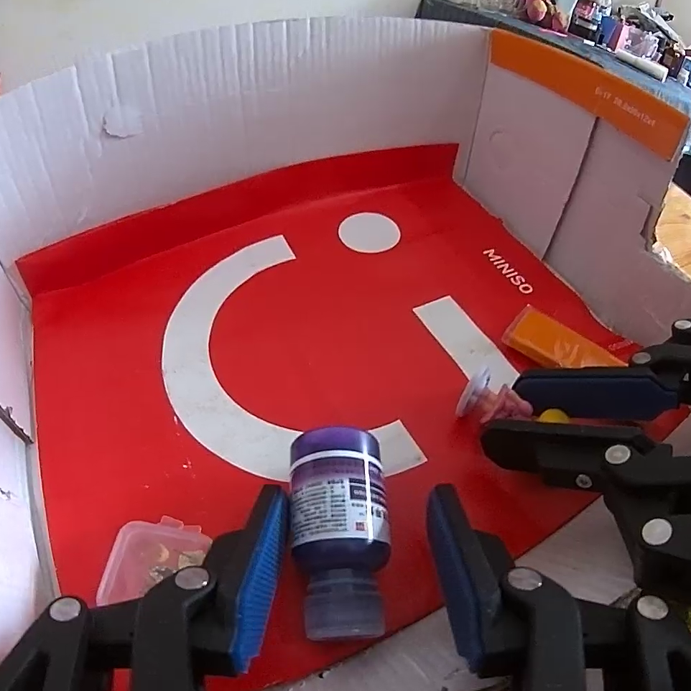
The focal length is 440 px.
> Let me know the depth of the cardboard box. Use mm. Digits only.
177
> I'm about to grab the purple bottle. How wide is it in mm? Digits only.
26
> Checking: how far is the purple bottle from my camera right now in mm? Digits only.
105
